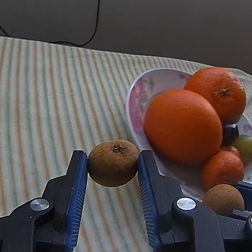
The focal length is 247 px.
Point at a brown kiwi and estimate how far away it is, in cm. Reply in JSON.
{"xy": [113, 163], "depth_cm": 11.3}
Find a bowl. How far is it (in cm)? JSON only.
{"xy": [138, 92], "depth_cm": 24.8}
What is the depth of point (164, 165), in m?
0.21
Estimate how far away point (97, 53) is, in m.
0.32
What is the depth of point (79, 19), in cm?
51.2
